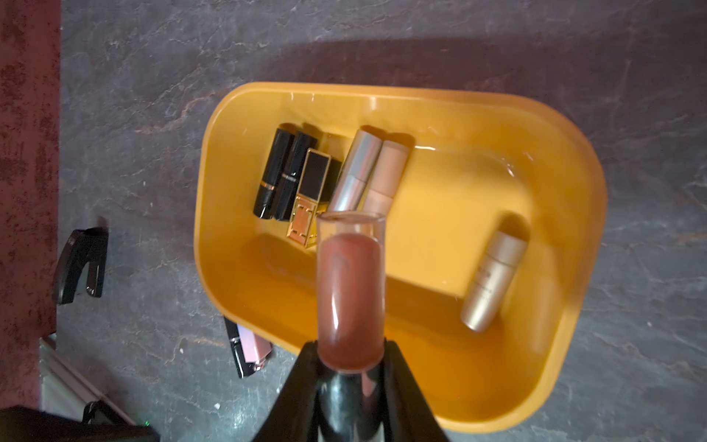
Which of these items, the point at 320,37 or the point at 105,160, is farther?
the point at 105,160

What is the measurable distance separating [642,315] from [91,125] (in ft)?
2.087

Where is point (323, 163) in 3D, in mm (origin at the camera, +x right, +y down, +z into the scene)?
(-20, -39, 198)

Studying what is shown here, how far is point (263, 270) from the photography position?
24.3 centimetres

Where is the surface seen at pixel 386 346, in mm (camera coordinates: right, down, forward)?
(14, 43, 89)

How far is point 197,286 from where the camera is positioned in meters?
0.304

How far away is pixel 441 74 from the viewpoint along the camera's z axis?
0.185 metres

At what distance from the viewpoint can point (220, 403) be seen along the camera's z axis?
0.985 feet

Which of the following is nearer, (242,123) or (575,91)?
(575,91)

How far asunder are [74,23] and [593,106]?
646 mm

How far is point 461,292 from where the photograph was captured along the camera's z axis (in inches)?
7.35

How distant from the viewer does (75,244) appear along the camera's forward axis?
347 mm

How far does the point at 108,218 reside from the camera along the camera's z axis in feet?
1.219

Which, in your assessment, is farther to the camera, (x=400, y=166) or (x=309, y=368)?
(x=400, y=166)

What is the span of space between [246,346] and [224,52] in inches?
11.34

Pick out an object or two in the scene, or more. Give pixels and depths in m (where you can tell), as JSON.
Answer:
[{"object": "mustard storage box", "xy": [541, 350], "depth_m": 0.121}, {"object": "glossy clear-capped brown lipstick", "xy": [352, 282]}]

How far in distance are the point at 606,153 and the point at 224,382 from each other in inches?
15.92

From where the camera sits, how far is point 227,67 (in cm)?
26.5
